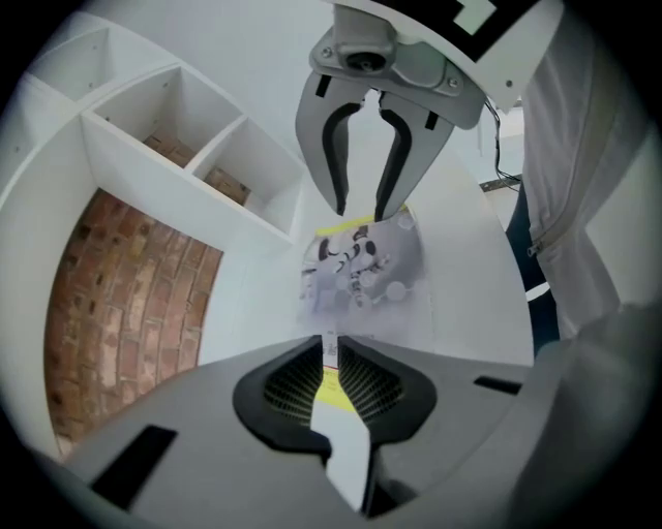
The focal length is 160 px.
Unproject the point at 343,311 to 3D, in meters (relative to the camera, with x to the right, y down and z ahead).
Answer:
(0.018, 0.065, 0.200)

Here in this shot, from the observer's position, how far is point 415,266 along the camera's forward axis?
167 millimetres

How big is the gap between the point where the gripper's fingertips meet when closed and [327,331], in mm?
103

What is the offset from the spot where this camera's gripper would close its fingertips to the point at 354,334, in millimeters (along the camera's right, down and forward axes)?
(22, 34, 70)

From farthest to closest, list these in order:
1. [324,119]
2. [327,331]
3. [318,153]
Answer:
[327,331] → [318,153] → [324,119]

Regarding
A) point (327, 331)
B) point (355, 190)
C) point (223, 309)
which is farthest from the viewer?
point (223, 309)

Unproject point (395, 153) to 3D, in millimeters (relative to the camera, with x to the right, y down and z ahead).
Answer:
(46, -76, 91)

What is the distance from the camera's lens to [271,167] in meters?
0.432

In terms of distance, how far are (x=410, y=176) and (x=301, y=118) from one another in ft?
0.282

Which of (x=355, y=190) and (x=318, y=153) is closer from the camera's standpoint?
(x=318, y=153)

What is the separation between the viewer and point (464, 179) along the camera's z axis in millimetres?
160

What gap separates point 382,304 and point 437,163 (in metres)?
0.231

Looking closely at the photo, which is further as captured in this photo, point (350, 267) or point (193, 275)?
point (193, 275)

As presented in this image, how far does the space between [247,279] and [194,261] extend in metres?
0.212

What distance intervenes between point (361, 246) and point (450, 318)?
14.2cm

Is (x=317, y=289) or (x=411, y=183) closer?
(x=411, y=183)

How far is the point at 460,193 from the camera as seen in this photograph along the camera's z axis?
15.9cm

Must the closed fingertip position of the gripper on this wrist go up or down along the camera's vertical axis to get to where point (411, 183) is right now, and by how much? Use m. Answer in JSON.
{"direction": "up", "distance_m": 0.113}

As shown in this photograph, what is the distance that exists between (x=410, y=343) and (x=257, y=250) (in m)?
0.407

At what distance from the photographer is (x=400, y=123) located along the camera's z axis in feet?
0.236

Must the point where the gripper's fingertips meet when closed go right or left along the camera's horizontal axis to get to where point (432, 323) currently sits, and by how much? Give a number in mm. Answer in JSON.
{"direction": "right", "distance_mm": 97}

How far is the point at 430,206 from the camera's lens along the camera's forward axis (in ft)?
0.589

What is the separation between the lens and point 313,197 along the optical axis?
0.375 meters

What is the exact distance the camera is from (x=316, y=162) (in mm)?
108

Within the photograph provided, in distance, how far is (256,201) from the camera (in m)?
0.530

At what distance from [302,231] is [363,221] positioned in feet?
0.537

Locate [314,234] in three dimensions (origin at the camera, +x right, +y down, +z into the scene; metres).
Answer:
(-0.030, -0.057, 0.307)
